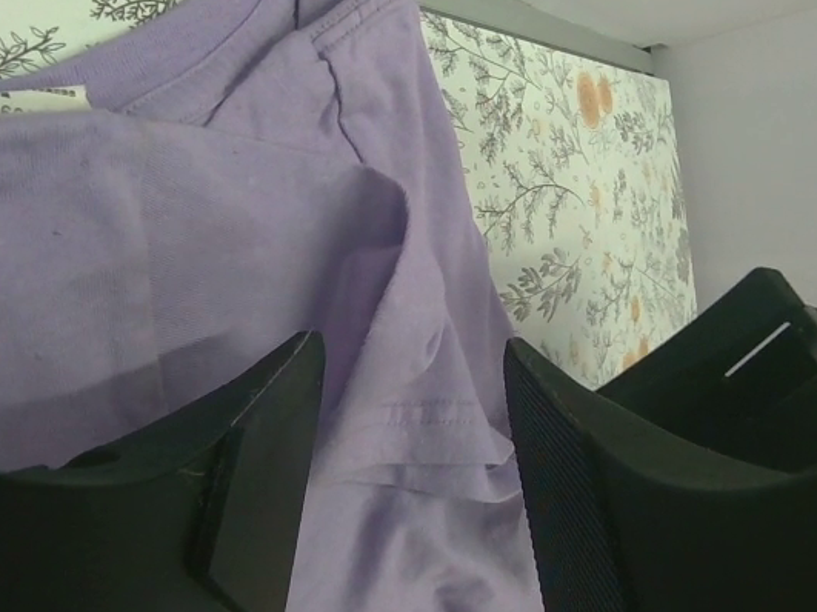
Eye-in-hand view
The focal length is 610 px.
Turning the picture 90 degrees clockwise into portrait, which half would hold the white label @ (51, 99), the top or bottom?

top

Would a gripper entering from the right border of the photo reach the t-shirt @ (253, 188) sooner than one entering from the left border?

no

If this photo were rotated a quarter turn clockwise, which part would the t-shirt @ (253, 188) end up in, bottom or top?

top

